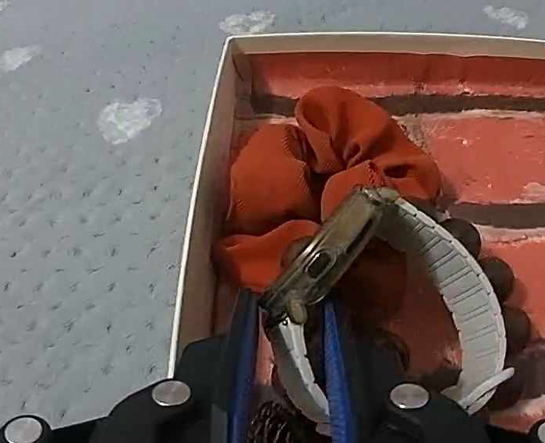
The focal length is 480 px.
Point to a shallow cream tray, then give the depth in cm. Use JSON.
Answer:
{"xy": [203, 188], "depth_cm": 18.0}

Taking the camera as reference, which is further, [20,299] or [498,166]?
[498,166]

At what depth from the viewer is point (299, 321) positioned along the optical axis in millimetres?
107

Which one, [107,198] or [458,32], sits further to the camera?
[458,32]

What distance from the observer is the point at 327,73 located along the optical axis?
25.5 cm

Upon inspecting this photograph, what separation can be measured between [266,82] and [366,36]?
61 mm

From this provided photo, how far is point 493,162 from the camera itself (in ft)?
0.718

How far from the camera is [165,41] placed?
0.320m

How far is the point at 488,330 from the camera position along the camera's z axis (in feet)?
0.416

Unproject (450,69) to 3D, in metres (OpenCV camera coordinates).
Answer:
(0.100, -0.085, 0.250)

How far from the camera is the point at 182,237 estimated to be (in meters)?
0.208

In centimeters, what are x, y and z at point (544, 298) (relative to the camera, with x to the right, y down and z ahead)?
(10.9, 3.3, 17.1)

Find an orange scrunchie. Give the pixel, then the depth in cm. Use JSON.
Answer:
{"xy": [328, 157], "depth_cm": 19.3}

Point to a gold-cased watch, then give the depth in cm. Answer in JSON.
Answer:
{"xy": [336, 246], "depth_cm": 11.0}

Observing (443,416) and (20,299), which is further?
(20,299)

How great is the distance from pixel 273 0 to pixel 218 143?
20.3 cm

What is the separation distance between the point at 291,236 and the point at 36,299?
0.381 ft

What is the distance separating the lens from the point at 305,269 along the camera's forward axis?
0.109 meters

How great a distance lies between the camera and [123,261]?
202 millimetres

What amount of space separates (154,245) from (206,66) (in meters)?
0.140
